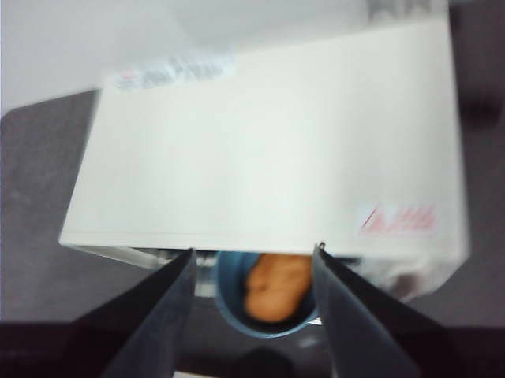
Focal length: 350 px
What's the tool-frame vertical offset between the gripper's line and the orange-brown potato @ (275, 287)? Answer in m.
Down 0.134 m.
How far is the orange-brown potato @ (275, 287) displaced sideways from the gripper fingers? Answer in m.
Right 0.016 m.
Depth estimate for the orange-brown potato @ (275, 287), please. Answer in m.
0.331 m.
